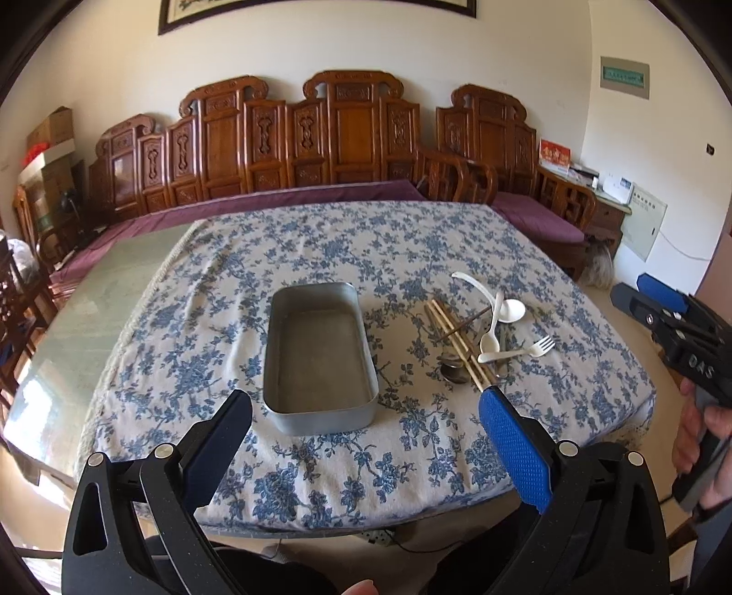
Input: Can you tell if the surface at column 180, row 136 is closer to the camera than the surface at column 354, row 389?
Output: no
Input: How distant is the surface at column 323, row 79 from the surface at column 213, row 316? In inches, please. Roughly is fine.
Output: 53 in
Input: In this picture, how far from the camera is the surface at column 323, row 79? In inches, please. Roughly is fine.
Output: 42 in
